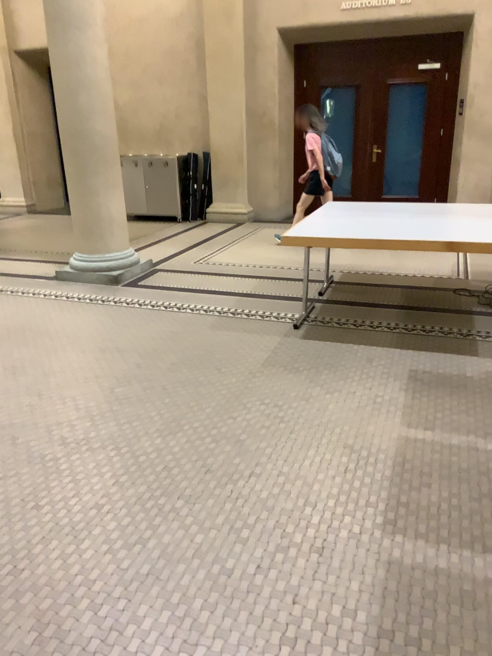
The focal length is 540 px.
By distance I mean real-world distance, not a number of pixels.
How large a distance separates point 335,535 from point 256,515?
0.32 metres

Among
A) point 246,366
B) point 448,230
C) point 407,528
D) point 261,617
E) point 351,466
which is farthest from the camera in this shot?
point 448,230

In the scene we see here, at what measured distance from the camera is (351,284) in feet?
16.1

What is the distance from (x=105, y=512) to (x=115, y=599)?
45 cm

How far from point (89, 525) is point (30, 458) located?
62 centimetres

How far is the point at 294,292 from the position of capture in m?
4.88

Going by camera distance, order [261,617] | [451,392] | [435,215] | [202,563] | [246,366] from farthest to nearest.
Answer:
1. [435,215]
2. [246,366]
3. [451,392]
4. [202,563]
5. [261,617]

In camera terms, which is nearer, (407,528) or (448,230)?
(407,528)

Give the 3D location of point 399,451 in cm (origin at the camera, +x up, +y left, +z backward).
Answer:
(-61, -72, -255)

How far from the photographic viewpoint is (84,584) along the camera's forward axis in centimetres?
185

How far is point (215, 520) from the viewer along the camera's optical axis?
2135 mm

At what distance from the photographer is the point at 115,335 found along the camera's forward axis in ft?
13.3

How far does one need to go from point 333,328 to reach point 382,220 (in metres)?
0.88

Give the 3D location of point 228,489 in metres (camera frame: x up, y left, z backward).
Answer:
(-0.72, 0.07, -2.31)

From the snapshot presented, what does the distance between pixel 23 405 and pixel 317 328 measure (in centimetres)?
210

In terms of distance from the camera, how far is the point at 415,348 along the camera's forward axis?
367cm

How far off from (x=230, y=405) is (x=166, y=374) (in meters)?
0.58

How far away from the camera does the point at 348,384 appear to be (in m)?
3.22

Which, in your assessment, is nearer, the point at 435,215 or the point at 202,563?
the point at 202,563

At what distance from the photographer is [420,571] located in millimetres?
1864

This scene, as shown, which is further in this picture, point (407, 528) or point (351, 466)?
point (351, 466)

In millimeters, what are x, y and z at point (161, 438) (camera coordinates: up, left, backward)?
(-587, 418, -2719)

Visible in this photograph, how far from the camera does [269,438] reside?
8.84ft
